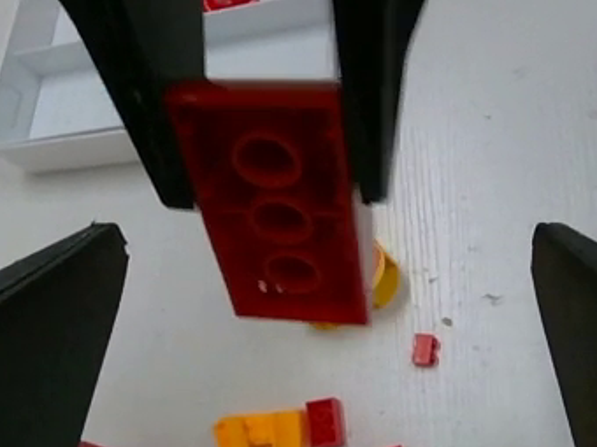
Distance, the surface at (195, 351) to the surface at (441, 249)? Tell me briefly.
The surface at (195, 351) and the surface at (441, 249) are 0.16 meters apart.
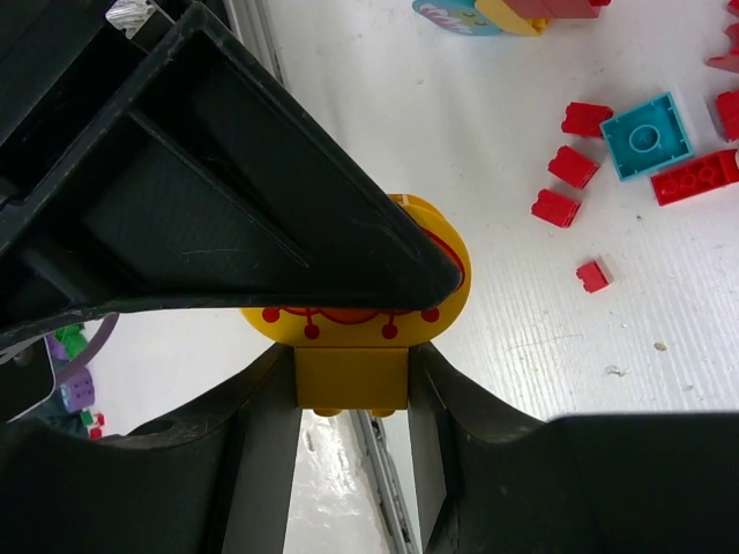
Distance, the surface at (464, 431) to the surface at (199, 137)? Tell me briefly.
The surface at (464, 431) and the surface at (199, 137) are 0.08 meters apart.
